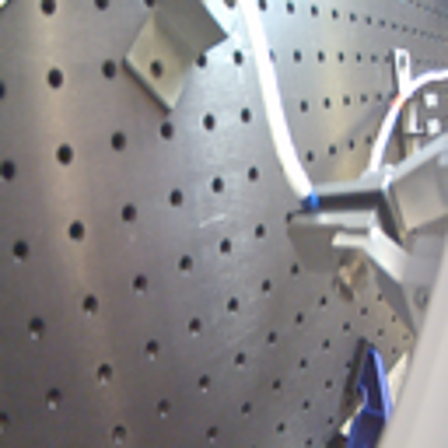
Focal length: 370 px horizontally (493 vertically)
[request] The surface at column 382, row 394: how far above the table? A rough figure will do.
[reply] 32mm
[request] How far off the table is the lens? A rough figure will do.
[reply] 153mm
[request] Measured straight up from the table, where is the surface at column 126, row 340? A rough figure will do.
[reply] 0mm
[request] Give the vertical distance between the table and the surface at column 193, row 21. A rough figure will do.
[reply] 17mm
